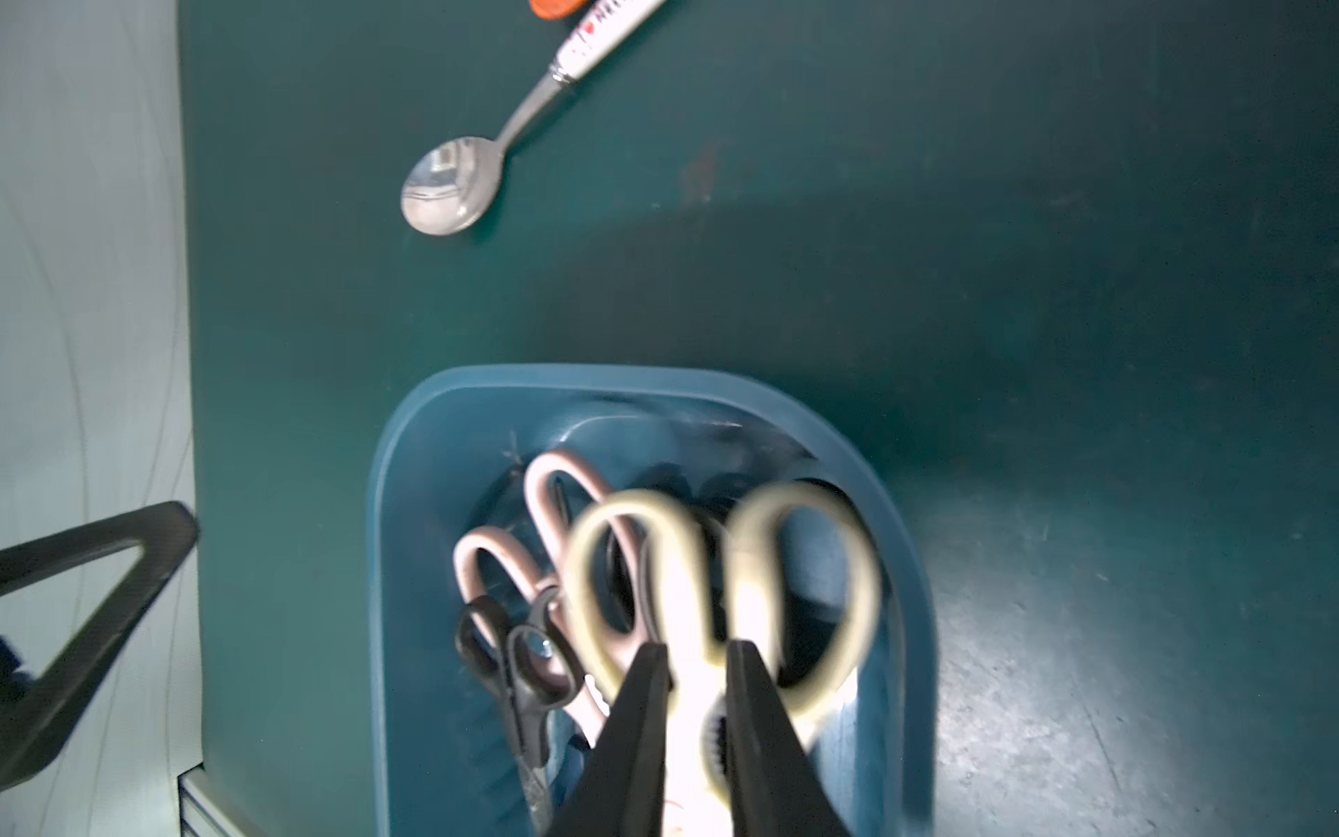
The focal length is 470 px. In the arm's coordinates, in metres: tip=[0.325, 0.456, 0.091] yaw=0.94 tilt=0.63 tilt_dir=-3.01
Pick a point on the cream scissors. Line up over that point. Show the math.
Cream scissors: at (677, 572)
Going straight down, the gripper lands at: (735, 611)
Offset right in the image ~ -0.016 m
Offset up in the image ~ 0.008 m
Image right, in the arm's axes = (cos(yaw), sin(yaw)) = (cos(0.94), sin(0.94)) = (0.590, 0.808)
Image up, in the arm's axes = (-sin(yaw), cos(yaw)) = (-0.808, 0.590)
Move = offset right * image right + offset up * image up = -0.016 * (0.590, 0.808) + 0.008 * (-0.808, 0.590) = (-0.016, -0.008) m
New position = tip + move = (0.325, 0.456) + (-0.016, -0.008) = (0.309, 0.448) m
Length of the move = sqrt((-0.016)**2 + (-0.008)**2) = 0.018 m
Lined up to begin with (within 0.02 m)? 0.018 < 0.02, so yes
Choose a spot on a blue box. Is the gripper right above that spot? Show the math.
Blue box: at (395, 523)
Going straight down, the gripper lands at: (735, 611)
Offset right in the image ~ -0.104 m
Offset up in the image ~ 0.016 m
Image right, in the arm's axes = (cos(yaw), sin(yaw)) = (cos(0.94), sin(0.94)) = (0.590, 0.808)
Image up, in the arm's axes = (-sin(yaw), cos(yaw)) = (-0.808, 0.590)
Move = offset right * image right + offset up * image up = -0.104 * (0.590, 0.808) + 0.016 * (-0.808, 0.590) = (-0.074, -0.075) m
New position = tip + move = (0.325, 0.456) + (-0.074, -0.075) = (0.251, 0.381) m
Length of the move = sqrt((-0.074)**2 + (-0.075)**2) = 0.105 m
Lined up (within 0.02 m)? 0.105 >= 0.02, so no
